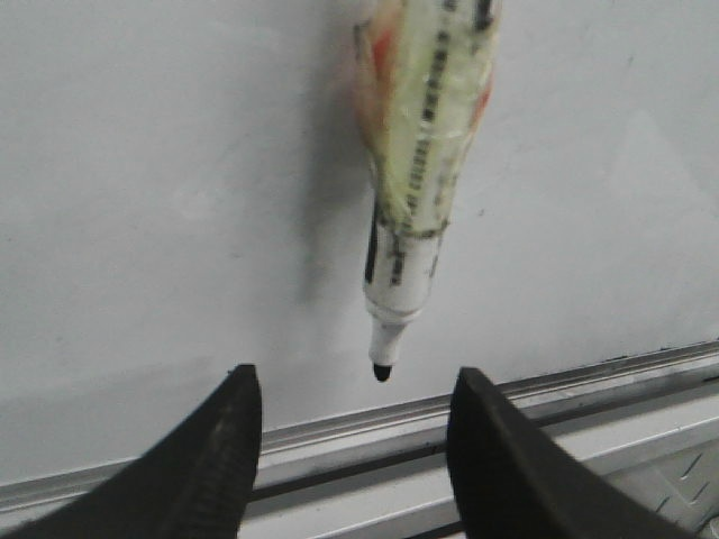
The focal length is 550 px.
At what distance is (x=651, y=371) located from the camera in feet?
0.747

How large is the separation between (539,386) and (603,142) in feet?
0.317

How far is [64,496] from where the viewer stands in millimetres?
139

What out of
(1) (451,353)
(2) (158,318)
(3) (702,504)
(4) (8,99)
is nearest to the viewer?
(4) (8,99)

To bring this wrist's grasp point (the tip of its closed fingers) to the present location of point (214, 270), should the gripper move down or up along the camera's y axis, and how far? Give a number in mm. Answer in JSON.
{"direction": "up", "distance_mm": 28}

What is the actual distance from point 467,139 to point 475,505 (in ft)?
0.214

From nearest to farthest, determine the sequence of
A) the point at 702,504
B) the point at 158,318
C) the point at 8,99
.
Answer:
the point at 8,99 → the point at 158,318 → the point at 702,504

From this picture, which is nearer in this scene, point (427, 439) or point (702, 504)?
point (427, 439)

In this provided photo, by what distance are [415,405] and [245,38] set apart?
0.127m

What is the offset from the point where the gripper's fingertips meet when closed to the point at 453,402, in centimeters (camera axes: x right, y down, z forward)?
(2.0, 0.0, 0.1)

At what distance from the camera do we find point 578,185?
0.494 feet

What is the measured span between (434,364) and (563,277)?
48mm

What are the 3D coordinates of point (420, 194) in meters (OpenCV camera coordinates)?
(0.011, -0.010, 0.102)

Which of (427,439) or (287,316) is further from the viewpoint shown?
(427,439)

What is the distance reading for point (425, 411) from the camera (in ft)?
0.598

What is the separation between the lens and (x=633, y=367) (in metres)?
0.222

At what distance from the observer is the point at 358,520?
198 mm

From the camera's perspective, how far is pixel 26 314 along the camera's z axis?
0.109 meters

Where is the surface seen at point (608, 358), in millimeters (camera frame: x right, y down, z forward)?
(95, 43, 213)

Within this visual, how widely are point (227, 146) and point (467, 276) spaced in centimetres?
7.8

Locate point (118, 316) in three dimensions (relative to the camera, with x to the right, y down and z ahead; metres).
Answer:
(-0.051, 0.014, 0.117)

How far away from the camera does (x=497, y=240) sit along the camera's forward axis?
15.0 cm

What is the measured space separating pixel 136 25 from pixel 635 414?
0.891 ft

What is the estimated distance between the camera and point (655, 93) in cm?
14.3

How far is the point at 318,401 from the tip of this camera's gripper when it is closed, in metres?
0.046

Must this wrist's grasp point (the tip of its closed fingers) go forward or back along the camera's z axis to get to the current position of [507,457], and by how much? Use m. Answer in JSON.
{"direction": "back", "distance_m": 0.033}

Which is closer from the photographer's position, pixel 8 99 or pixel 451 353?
pixel 8 99
